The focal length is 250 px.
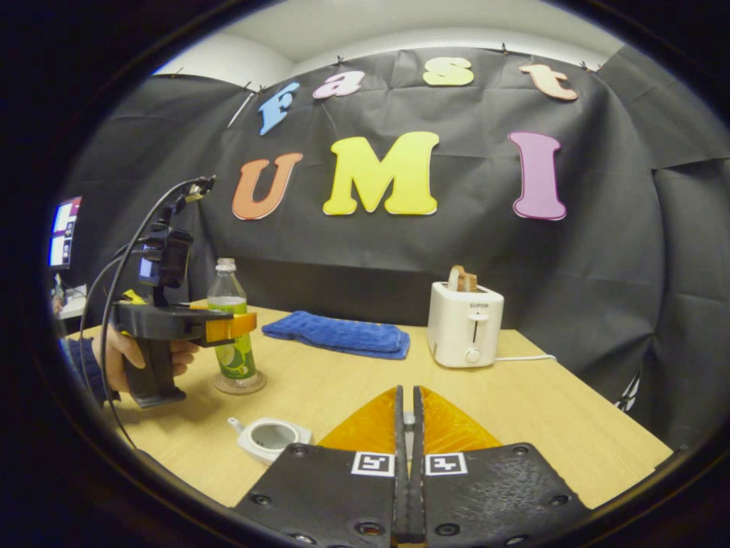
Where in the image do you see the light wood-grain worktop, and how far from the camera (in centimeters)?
(530, 411), 23.5 centimeters

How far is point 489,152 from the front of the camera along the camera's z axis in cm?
54.5

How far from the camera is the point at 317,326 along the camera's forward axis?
60.4cm

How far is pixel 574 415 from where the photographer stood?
0.622 feet

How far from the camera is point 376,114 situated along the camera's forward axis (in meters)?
0.690

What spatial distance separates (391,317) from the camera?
0.678 meters

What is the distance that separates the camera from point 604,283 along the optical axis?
408 mm

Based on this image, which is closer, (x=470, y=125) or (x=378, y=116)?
(x=470, y=125)

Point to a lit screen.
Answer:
(65,233)

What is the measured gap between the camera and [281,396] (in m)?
0.311

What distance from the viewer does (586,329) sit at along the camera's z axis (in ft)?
1.440

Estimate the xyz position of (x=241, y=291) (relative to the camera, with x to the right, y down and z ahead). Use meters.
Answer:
(-0.183, 0.027, 0.328)

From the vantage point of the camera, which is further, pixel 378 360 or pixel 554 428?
pixel 378 360

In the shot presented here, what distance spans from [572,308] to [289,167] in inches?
40.88

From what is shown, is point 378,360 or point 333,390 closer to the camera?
point 333,390

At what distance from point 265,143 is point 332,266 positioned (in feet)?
2.343

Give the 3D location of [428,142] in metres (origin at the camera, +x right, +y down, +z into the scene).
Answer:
(0.169, -0.446, 0.619)

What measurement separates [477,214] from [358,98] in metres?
0.701

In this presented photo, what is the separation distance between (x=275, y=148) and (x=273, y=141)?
59 millimetres
